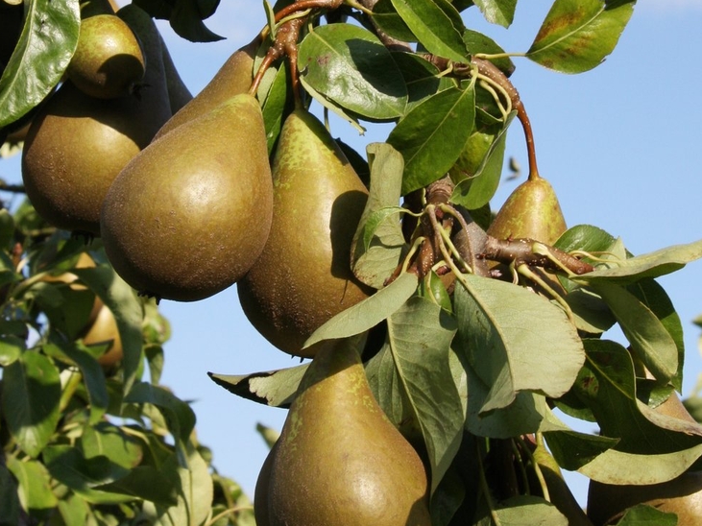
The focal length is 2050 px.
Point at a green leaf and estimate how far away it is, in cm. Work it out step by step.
Pixel: (429, 379)
Endpoints: (414, 297), (435, 490)
Size in pixels = sqrt((435 - 414)^2 + (490 - 297)^2) = 194 px
True size ≈ 7.3 cm
Depth = focal length * true size / size in pixels = 2050 * 7.3 / 194 = 77.1 cm
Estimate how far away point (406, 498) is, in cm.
75.9
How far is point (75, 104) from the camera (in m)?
0.94
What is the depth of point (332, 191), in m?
0.83
